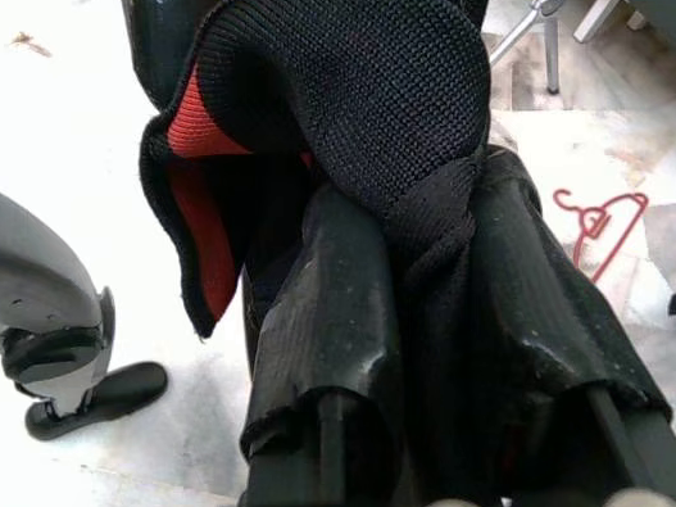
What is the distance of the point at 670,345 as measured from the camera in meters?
0.956

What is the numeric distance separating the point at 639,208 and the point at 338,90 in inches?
48.34

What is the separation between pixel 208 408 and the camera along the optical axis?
79.1 cm

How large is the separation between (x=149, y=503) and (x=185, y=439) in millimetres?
89

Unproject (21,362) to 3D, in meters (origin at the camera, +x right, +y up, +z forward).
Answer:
(-0.255, -0.087, 0.428)

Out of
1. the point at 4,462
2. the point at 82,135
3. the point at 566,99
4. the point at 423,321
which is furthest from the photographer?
the point at 566,99

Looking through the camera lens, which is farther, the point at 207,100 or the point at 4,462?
the point at 4,462

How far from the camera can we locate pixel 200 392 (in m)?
0.798

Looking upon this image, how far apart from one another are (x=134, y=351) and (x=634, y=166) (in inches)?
44.00

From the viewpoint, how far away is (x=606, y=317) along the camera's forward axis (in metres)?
0.061

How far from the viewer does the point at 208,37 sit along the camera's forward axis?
76mm

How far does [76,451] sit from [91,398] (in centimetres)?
8.0

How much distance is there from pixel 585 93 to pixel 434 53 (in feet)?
4.585

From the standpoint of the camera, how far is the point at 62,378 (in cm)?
48.9

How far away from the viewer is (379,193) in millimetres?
67

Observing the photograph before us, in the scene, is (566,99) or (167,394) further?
(566,99)

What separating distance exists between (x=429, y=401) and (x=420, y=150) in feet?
0.105

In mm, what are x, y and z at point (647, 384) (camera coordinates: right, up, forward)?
(42, -18, 69)

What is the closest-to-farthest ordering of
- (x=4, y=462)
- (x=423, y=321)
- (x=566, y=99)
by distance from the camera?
(x=423, y=321), (x=4, y=462), (x=566, y=99)

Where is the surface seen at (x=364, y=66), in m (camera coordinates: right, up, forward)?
(0.004, 0.025, 0.067)

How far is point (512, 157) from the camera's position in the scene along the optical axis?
77 millimetres

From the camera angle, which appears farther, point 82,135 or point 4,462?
point 82,135

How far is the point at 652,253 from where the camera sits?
3.437 feet
